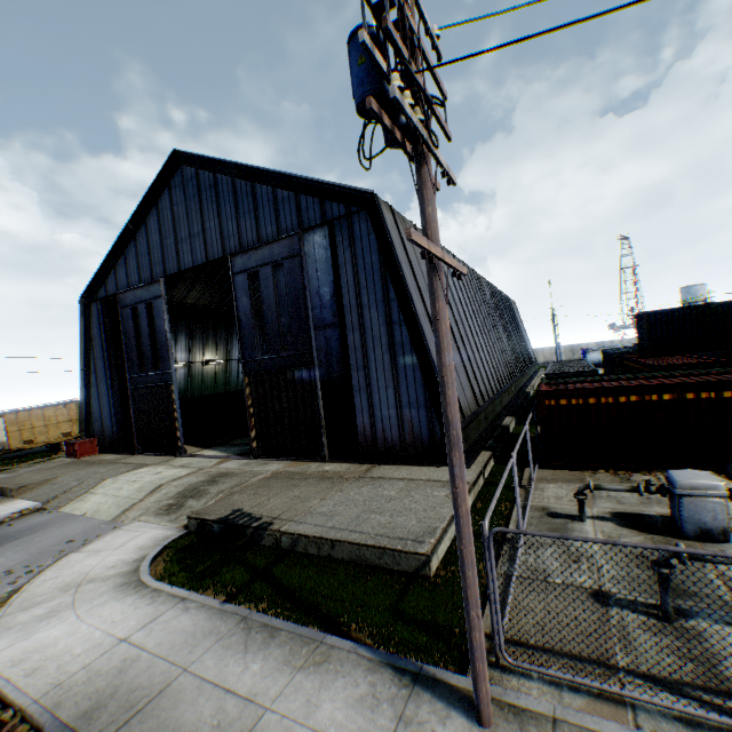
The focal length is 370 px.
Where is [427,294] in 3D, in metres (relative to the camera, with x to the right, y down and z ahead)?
(2.73, -3.19, 16.31)

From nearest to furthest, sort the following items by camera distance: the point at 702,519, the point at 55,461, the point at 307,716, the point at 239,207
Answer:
the point at 307,716, the point at 702,519, the point at 239,207, the point at 55,461

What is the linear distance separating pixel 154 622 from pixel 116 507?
32.0 feet

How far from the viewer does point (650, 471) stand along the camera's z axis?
12281mm

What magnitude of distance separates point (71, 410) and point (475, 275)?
1508 inches

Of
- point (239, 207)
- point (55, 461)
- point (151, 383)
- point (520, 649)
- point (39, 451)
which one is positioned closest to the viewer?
point (520, 649)

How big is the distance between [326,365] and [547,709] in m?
13.2

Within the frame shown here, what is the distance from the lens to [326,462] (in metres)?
16.4

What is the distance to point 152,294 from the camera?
21.9 m

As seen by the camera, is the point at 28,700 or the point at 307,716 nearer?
the point at 307,716

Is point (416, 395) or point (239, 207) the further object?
point (239, 207)

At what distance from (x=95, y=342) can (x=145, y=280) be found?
725 centimetres

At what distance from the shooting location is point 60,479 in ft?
64.3

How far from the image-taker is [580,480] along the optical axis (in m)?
12.4

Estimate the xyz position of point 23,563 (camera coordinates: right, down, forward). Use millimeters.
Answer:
(-10661, 6140, 11391)

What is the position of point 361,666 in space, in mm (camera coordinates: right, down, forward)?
(-64, 4800, 5852)

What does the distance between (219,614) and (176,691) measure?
1.75 meters

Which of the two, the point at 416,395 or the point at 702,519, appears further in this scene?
the point at 416,395

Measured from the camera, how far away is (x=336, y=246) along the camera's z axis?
1574cm

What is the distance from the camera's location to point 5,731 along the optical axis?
562 cm

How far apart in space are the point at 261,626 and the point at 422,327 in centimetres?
1031

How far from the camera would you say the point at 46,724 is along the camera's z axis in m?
5.47

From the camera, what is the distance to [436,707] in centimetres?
503
